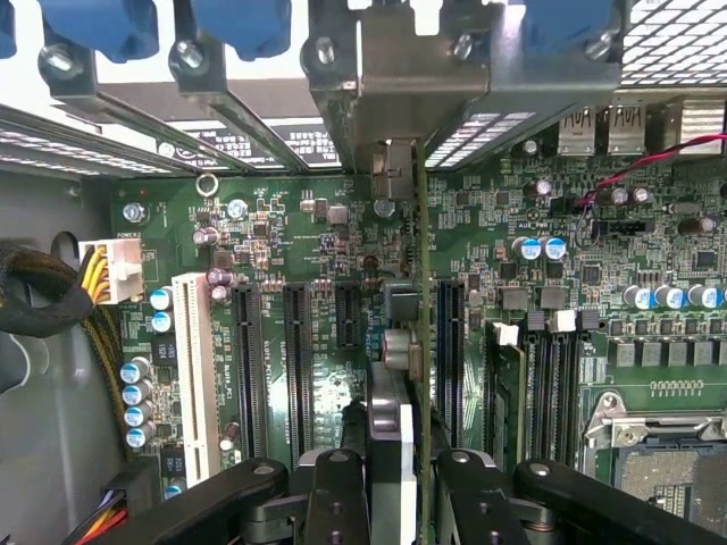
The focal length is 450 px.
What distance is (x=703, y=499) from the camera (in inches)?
7.40

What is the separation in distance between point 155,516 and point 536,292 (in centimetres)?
15.1

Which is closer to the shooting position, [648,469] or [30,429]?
[30,429]

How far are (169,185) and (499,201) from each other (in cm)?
13.0

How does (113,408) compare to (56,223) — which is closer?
(56,223)

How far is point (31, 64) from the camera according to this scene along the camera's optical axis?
0.223ft

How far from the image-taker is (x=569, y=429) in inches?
7.22

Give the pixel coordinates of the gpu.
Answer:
[423, 340]

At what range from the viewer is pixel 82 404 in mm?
169

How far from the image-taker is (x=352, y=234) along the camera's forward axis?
7.02 inches

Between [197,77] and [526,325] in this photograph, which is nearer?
[197,77]

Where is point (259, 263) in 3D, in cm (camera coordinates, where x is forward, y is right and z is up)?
(17.9, -4.1, 0.5)

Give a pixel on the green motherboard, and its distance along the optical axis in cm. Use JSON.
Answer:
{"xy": [340, 239], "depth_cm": 17.8}

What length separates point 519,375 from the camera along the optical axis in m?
0.155

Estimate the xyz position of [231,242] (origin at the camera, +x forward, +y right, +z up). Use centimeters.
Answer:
(17.9, -5.3, 1.4)

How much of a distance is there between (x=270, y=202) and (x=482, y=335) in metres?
0.100

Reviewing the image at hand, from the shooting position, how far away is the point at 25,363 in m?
0.139

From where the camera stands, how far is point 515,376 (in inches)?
6.27

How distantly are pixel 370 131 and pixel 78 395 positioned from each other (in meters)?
0.151
